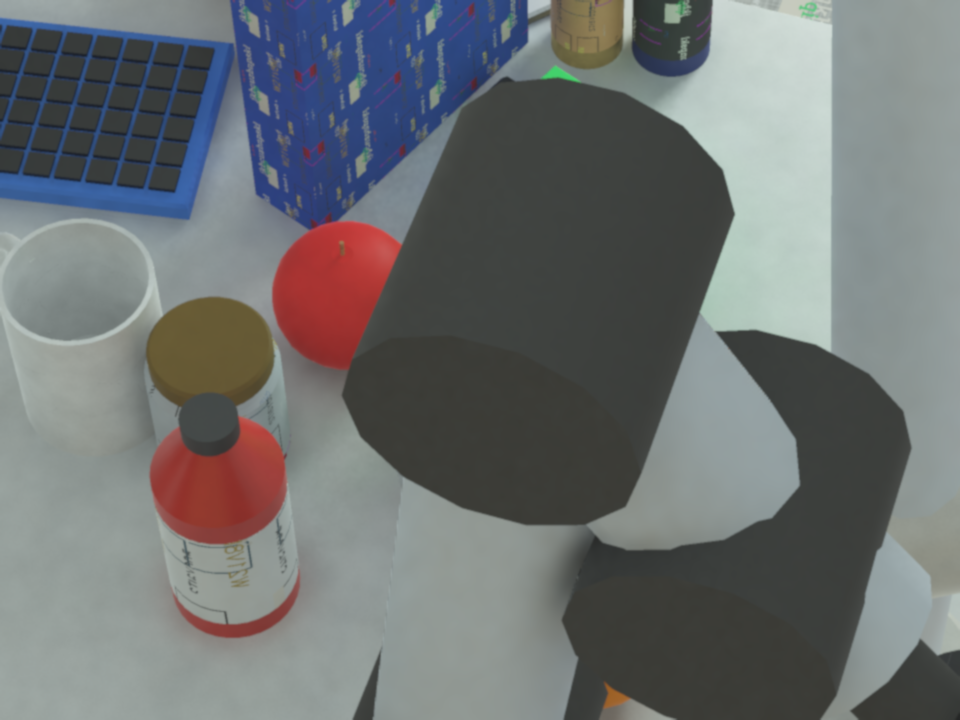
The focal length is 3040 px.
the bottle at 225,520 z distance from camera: 1.5 meters.
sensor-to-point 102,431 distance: 1.7 meters.
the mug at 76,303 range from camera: 1.7 meters.
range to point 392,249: 1.7 meters.
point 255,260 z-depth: 1.8 meters.
